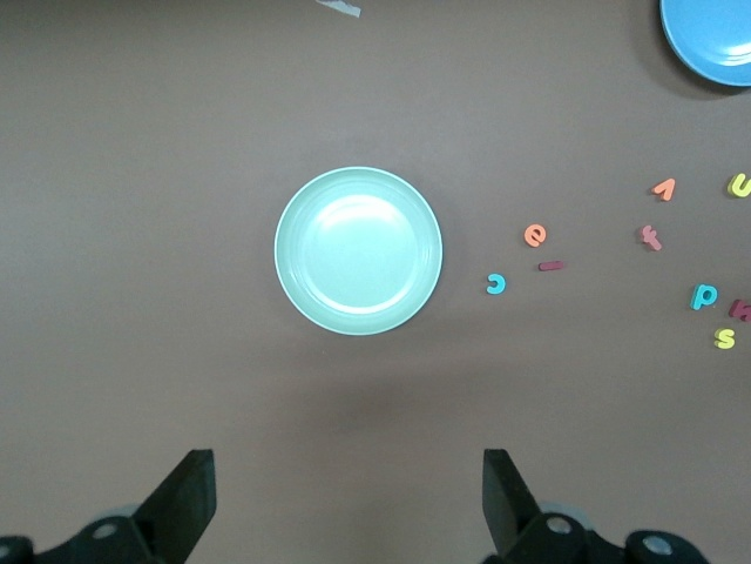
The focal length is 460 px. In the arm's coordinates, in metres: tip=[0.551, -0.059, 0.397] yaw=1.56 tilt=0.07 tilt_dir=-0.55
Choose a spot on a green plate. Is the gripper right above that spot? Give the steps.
Green plate: at (358, 249)
Going straight down, the gripper lands at: (382, 290)
Offset right in the picture: about -0.028 m
Offset up in the picture: about 0.050 m
Picture right, in the arm's axes = (cos(yaw), sin(yaw)) = (cos(1.56), sin(1.56)) = (0.011, 1.000)
Picture up, in the arm's axes = (-sin(yaw), cos(yaw)) = (-1.000, 0.011)
Move = offset right * picture right + offset up * picture up = -0.028 * (0.011, 1.000) + 0.050 * (-1.000, 0.011) = (-0.050, -0.027) m
Target = tip + move = (0.551, -0.059) + (-0.050, -0.027) = (0.501, -0.086) m
Length of the move = sqrt((-0.050)^2 + (-0.027)^2) = 0.057 m
Lined up (within 0.02 m)? 0.057 >= 0.02, so no
